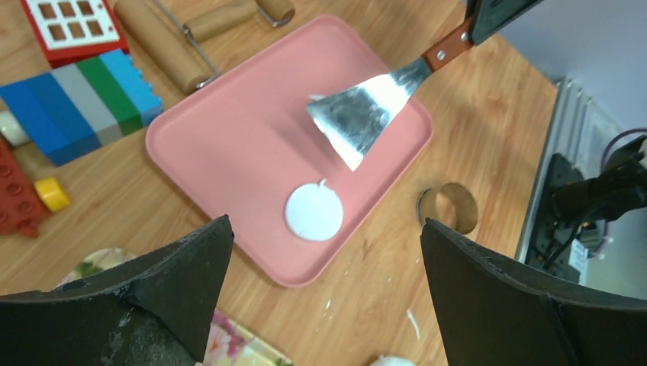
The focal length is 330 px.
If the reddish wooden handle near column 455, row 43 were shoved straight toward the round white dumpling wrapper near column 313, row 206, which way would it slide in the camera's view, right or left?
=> left
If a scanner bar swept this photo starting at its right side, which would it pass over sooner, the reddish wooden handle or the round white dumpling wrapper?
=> the reddish wooden handle
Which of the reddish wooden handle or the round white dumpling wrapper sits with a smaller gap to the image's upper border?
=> the reddish wooden handle
